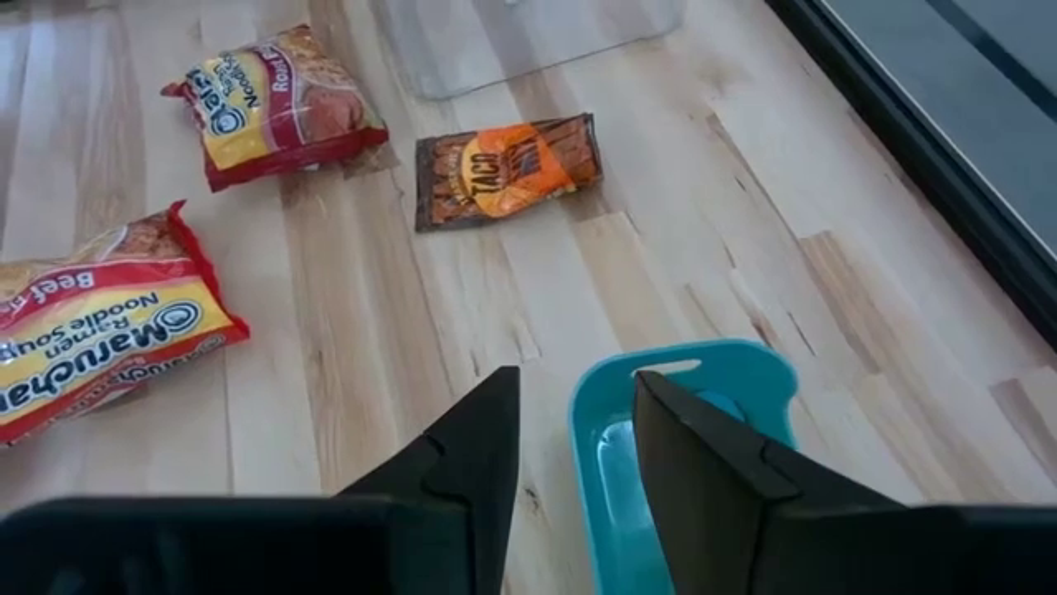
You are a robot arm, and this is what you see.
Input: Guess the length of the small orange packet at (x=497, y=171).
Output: about 0.120 m
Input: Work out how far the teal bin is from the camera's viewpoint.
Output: about 0.257 m
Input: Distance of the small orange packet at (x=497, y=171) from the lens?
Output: about 0.358 m
